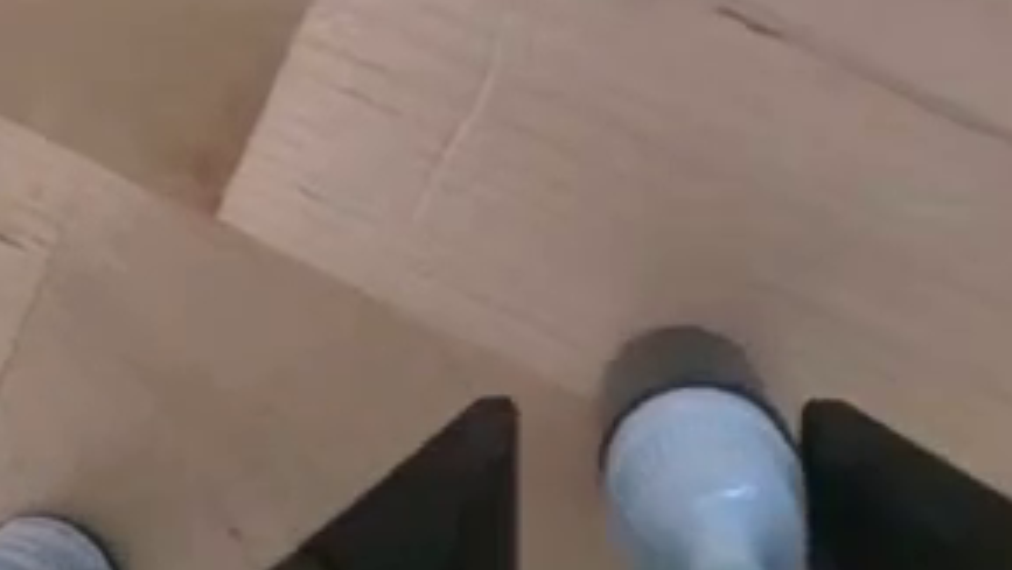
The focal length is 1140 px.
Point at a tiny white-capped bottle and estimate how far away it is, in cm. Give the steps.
Position in the image: (698, 452)
Opposite edges: (604, 482), (800, 482)
Size in the image = 800 - 604 = 196 px
Real size ~ 1.7 cm
Depth = focal length * real size / size in the image = 1140 * 1.7 / 196 = 9.9 cm
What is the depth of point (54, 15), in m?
0.13
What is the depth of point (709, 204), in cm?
12.8
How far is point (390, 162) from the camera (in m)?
0.13
